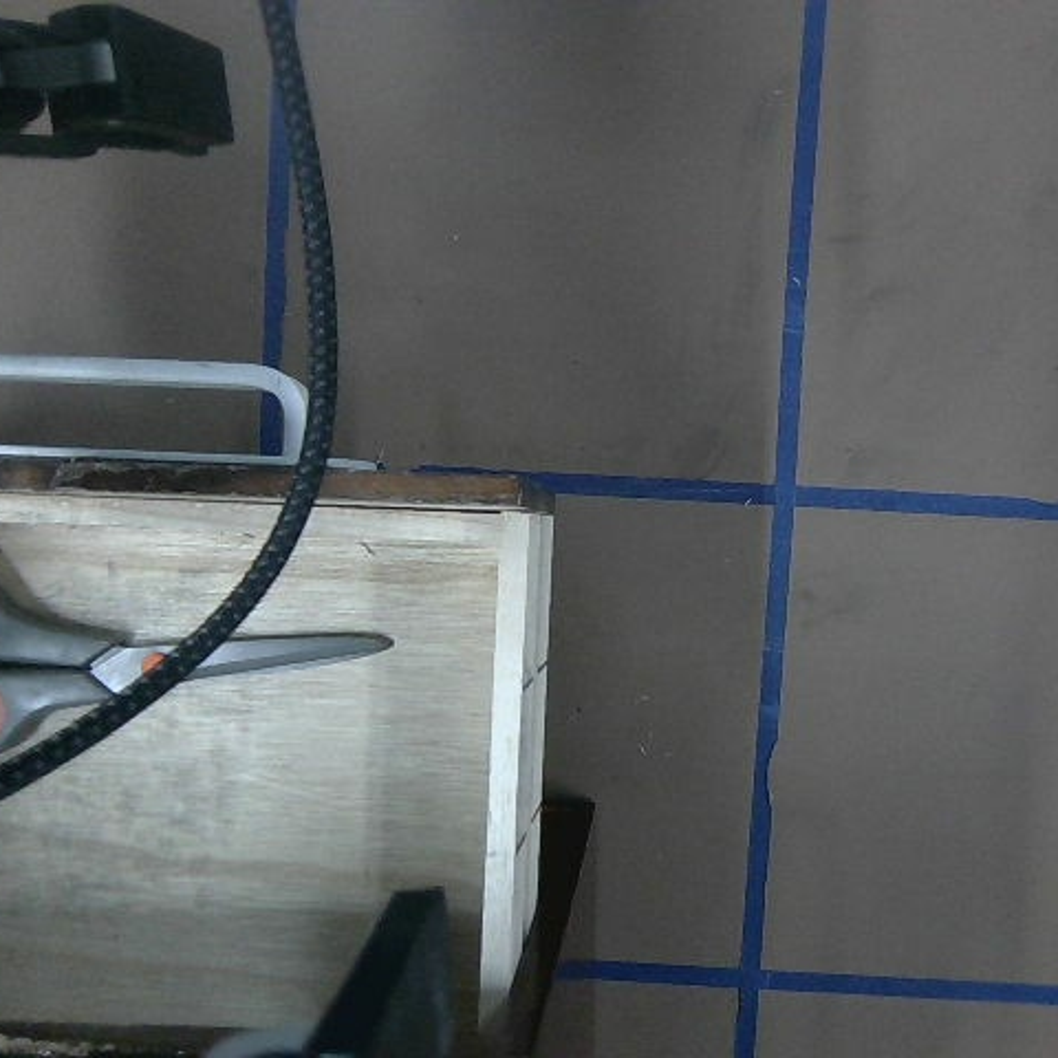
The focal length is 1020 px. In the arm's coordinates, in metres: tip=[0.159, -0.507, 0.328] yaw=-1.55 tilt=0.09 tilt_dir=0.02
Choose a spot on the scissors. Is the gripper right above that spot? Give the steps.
Scissors: pixel (34, 666)
Spot straight below the gripper: (709, 641)
Offset right in the image ≈ -0.240 m
Offset up in the image ≈ 0.013 m (as if seen from straight overhead; perspective puts the point's pixel below the landing spot)
Image right, in the arm's axes = (cos(yaw), sin(yaw)) = (cos(-1.55), sin(-1.55)) = (0.021, -1.000)
Image up, in the arm's axes = (-sin(yaw), cos(yaw)) = (1.000, 0.021)
Move = offset right · image right + offset up · image up = -0.240 · (0.021, -1.000) + 0.013 · (1.000, 0.021) = (0.008, 0.240) m
New position = tip + move = (0.159, -0.507) + (0.008, 0.240) = (0.167, -0.267) m
Distance to move = √(0.008² + 0.240²) = 0.240 m
Lined up (within 0.02 m)? 0.240 ≥ 0.02, so no
